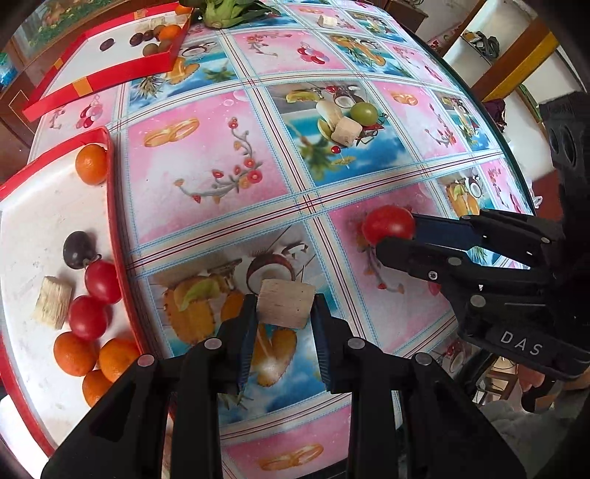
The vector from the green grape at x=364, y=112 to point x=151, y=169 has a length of 20.0 centimetres.
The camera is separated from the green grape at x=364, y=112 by 18.3 centimetres.
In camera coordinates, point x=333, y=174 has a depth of 18.2 centimetres.
